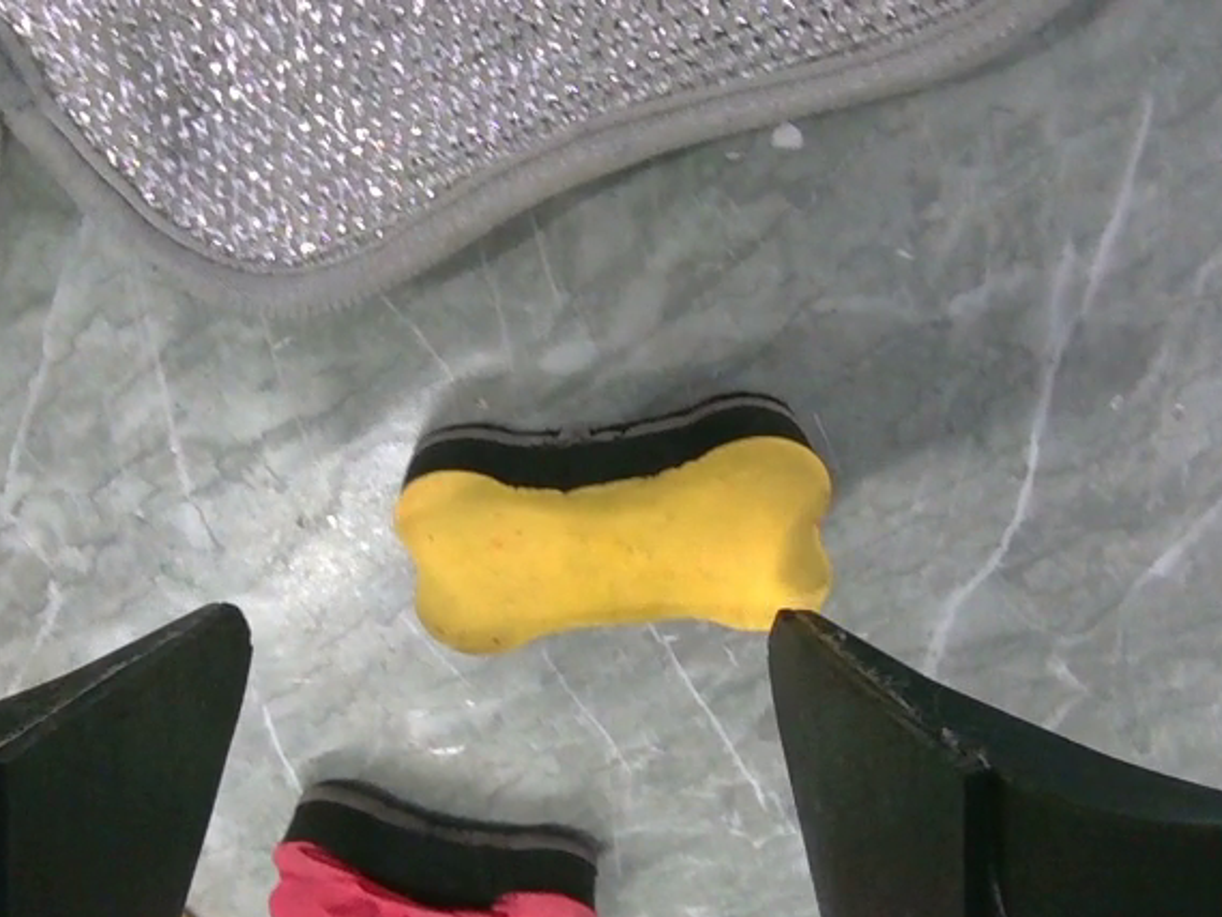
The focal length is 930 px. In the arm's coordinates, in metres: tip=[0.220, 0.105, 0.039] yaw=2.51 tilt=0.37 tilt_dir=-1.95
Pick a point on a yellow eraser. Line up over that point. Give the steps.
Yellow eraser: at (638, 520)
Where the gripper would land: (518, 588)
Error right in the picture ≈ 0.019 m
Error up in the picture ≈ 0.013 m
Picture right, in the arm's axes = (cos(yaw), sin(yaw)) = (cos(2.51), sin(2.51)) = (-0.807, 0.590)
Picture up, in the arm's axes = (-sin(yaw), cos(yaw)) = (-0.590, -0.807)
Move = error right * picture right + error up * picture up = 0.019 * (-0.807, 0.590) + 0.013 * (-0.590, -0.807) = (-0.023, 0.001) m
New position = tip + move = (0.220, 0.105) + (-0.023, 0.001) = (0.197, 0.106) m
Length of the move = sqrt((-0.023)^2 + 0.001^2) = 0.023 m
Lined up before the move (within 0.02 m)? 0.023 >= 0.02, so no
